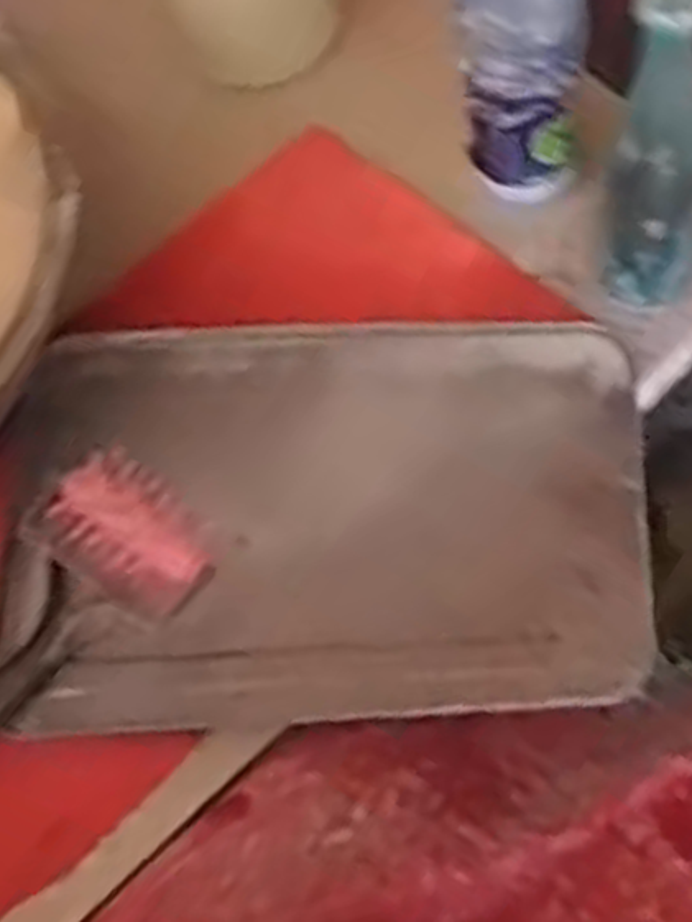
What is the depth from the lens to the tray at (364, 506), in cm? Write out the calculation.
Opposite edges: (9, 564), (648, 539)
True size across the view ≈ 34.4 cm
Apparent size = √((648 - 9)² + (564 - 539)²) = 639 px
Focal length ≈ 1300 px
Depth = focal length · true size / apparent size = 1300 · 34.4 / 639 = 70.0 cm
